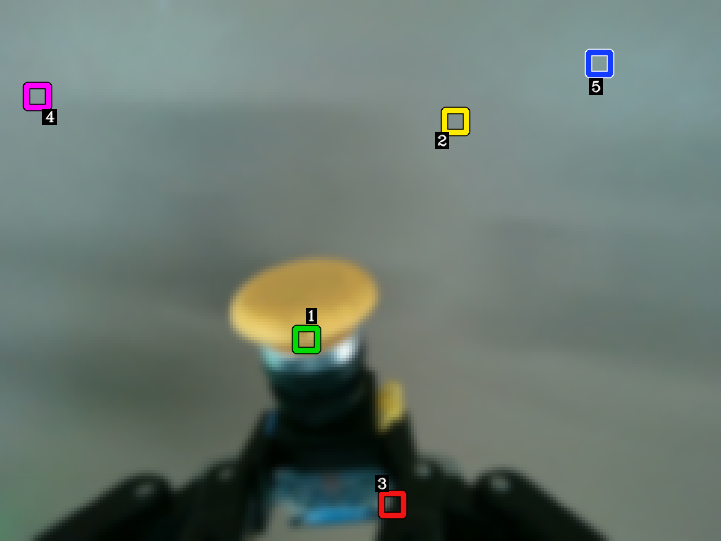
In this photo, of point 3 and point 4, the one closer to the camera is point 3.
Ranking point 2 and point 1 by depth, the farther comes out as point 2.
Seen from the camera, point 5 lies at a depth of 22.8 cm.
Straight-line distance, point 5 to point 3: 23.9 cm.
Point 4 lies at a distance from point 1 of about 28.2 cm.
